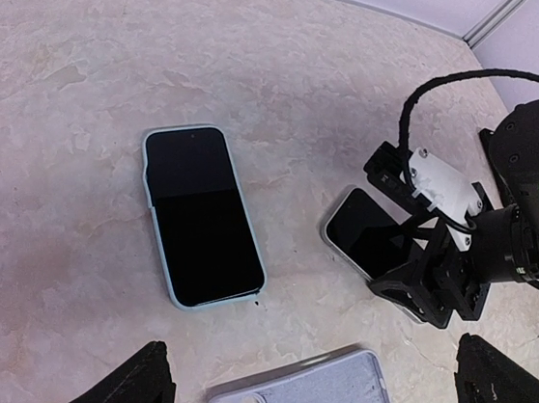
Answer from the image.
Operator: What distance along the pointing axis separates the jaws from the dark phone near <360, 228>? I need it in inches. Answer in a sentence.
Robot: In the gripper's forward direction, the gap from the tips to the dark phone near <360, 228> measures 8.5 in.
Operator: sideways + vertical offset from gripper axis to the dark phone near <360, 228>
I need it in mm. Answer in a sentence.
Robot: The gripper should go 49 mm to the right and 87 mm down.
